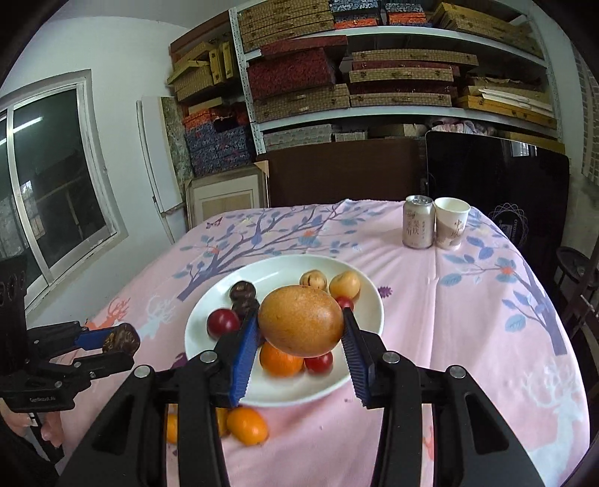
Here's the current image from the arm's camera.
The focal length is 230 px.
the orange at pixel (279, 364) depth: 209 mm.
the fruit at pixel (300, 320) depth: 99 mm.
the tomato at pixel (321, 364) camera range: 214 mm.
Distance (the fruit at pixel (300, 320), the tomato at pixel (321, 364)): 142 mm.
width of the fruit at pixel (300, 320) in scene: 42 mm.
